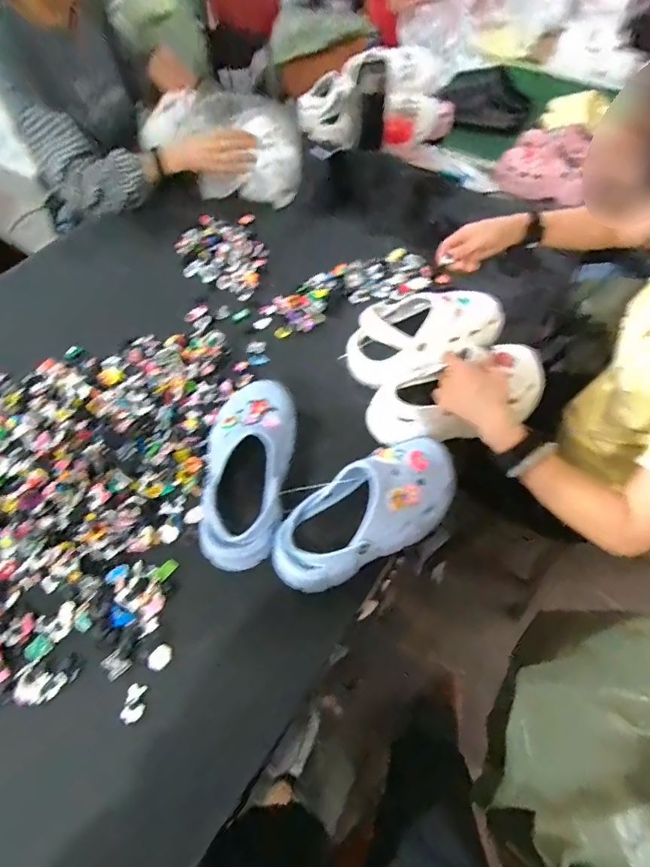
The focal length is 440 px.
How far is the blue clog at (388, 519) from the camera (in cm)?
54.7
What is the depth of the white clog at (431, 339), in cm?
72.3
